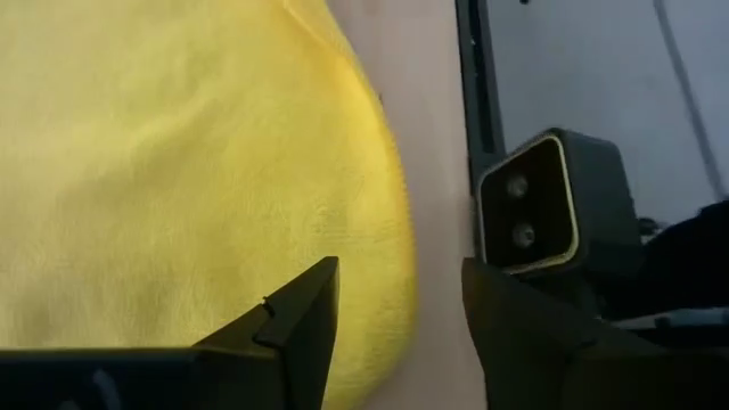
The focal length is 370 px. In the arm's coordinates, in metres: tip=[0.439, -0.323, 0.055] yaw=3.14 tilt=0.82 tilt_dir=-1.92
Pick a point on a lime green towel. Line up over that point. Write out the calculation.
Lime green towel: pixel (201, 171)
Spot straight below the gripper: (373, 288)
Error right in the image ≈ -0.063 m
Error up in the image ≈ 0.039 m
Image right, in the arm's axes = (cos(yaw), sin(yaw)) = (cos(3.14), sin(3.14)) = (-1.000, 0.002)
Image up, in the arm's axes = (-sin(yaw), cos(yaw)) = (-0.002, -1.000)
Move = error right * image right + error up * image up = -0.063 * (-1.000, 0.002) + 0.039 * (-0.002, -1.000) = (0.063, -0.039) m
New position = tip + move = (0.439, -0.323) + (0.063, -0.039) = (0.502, -0.362) m
Length of the move = sqrt(0.063^2 + (-0.039)^2) = 0.074 m
Lined up before moving (within 0.02 m)? 0.074 >= 0.02, so no
